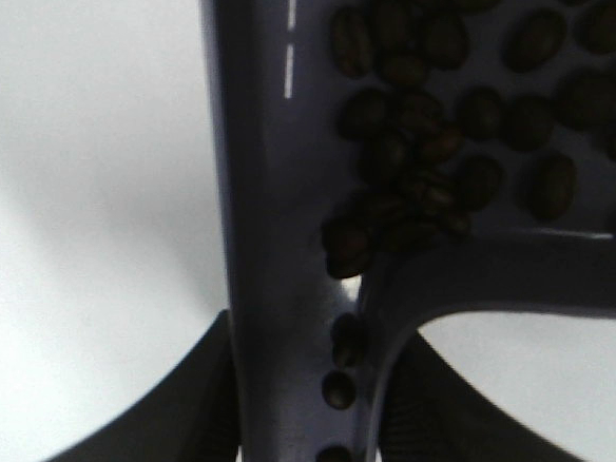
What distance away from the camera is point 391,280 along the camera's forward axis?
0.433 ft

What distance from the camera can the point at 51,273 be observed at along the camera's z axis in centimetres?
13.0

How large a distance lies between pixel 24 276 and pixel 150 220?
0.04 m

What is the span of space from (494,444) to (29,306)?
4.63 inches

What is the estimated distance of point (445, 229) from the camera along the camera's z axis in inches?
4.97

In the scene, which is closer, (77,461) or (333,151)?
(77,461)

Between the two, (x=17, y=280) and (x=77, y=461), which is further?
(x=17, y=280)

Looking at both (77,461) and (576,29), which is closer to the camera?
(77,461)

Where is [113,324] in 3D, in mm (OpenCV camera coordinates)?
(-50, 24, 137)

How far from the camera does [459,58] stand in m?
0.11

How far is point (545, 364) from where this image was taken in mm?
125

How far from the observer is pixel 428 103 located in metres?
0.12

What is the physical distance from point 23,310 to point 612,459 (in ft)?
0.53

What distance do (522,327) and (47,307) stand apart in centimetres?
11.7

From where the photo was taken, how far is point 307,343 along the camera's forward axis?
142 millimetres

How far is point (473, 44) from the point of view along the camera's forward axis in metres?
0.11

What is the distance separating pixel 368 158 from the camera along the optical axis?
0.395 ft

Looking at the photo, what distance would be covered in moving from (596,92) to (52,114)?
0.375 feet

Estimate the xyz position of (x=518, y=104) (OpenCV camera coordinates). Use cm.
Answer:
(4.7, -2.8, 11.6)

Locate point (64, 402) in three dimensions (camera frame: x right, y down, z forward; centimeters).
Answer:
(-7.1, 5.0, 15.6)

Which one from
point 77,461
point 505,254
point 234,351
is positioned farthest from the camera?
point 505,254

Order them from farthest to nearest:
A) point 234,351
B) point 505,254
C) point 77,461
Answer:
point 505,254, point 234,351, point 77,461

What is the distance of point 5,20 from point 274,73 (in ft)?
0.17
